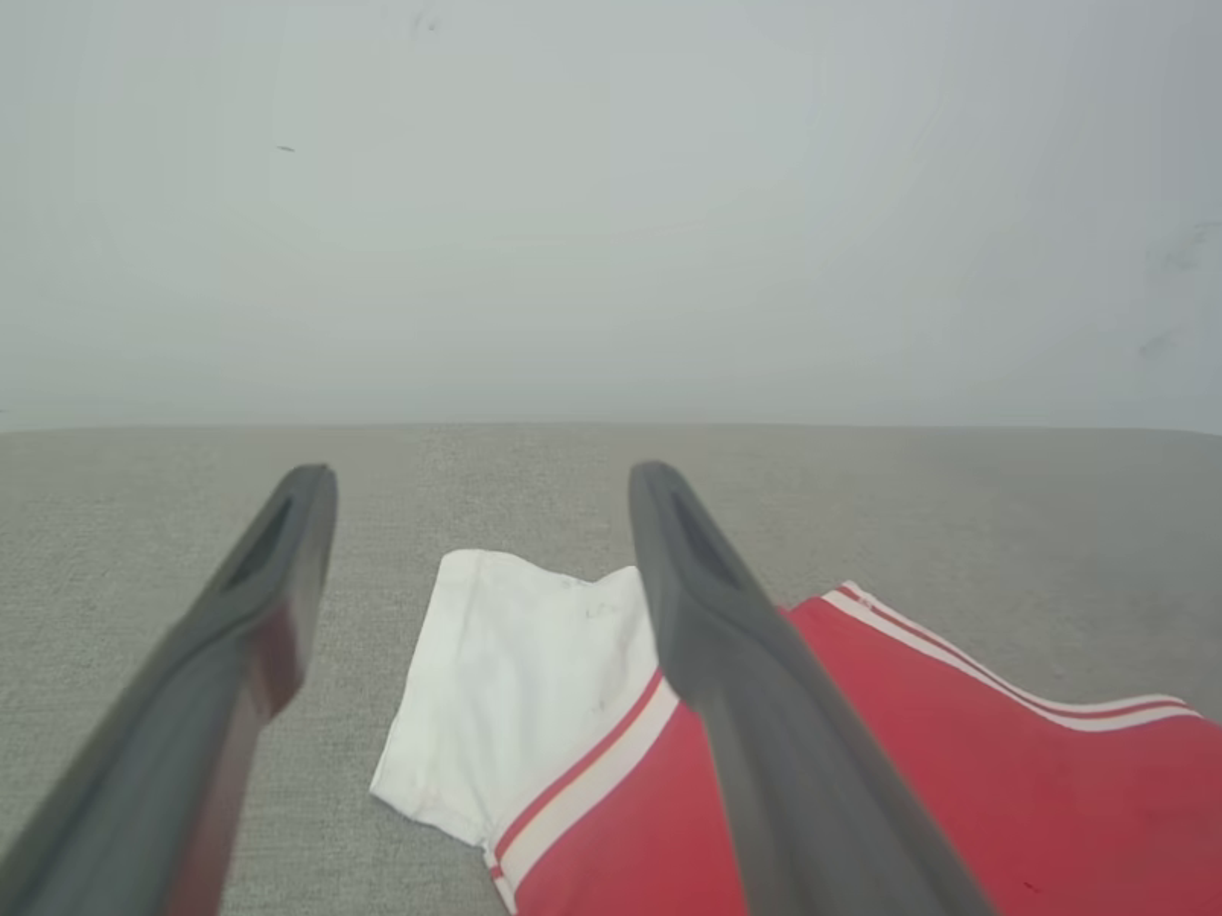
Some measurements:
Would shoving the garment at 1145,816 rightward bring it closer to the middle of the picture?
No

To shove the garment at 1145,816 toward the middle of the image, which side of it do you press on, right or left?
Right

